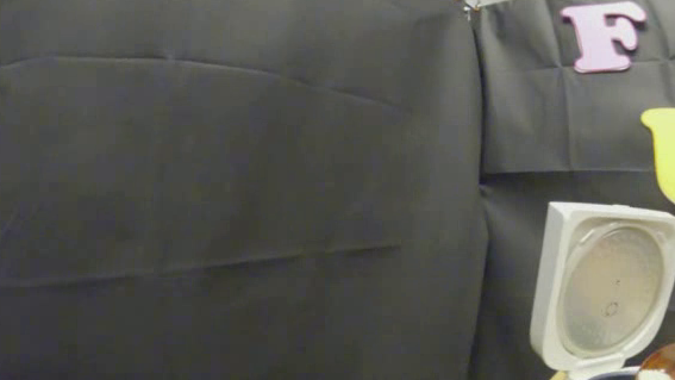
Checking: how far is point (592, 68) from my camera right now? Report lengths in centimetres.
95.6 cm
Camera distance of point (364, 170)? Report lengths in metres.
0.897 m
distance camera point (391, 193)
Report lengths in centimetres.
93.6 cm
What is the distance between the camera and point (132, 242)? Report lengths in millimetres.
559 mm
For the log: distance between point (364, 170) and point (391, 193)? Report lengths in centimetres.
9.9 cm
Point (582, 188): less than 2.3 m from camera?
yes
